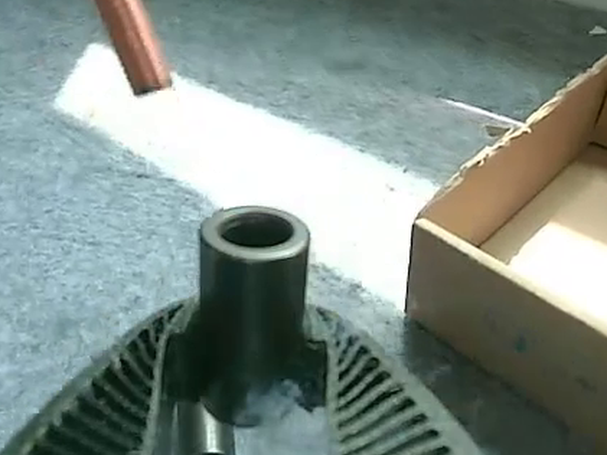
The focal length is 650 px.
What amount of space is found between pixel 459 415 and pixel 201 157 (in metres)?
0.184

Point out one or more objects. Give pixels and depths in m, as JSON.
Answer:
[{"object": "loose sleeve", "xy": [201, 442], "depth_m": 0.206}, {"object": "box", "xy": [531, 295], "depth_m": 0.200}]

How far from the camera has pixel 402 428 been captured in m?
0.092

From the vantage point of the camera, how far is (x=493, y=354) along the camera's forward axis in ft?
0.753

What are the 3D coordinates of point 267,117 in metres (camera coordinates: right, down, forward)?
(-0.020, -0.062, 0.362)

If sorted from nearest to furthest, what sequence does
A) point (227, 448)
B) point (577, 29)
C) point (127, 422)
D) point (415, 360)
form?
point (127, 422), point (227, 448), point (415, 360), point (577, 29)

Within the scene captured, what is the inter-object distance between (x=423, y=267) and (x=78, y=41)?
12.64 inches

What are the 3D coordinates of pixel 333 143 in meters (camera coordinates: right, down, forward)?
(0.016, -0.045, 0.342)

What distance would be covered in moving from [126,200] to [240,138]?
71 millimetres

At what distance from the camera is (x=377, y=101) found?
37.0 cm

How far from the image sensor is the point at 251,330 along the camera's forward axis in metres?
0.108

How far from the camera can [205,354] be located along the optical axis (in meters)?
0.114

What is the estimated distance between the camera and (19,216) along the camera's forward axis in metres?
0.310

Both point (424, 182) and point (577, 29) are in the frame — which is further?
point (577, 29)

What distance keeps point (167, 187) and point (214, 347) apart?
0.219m

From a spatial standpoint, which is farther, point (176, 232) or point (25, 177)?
point (25, 177)

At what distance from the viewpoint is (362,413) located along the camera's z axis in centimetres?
9.6

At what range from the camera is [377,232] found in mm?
291
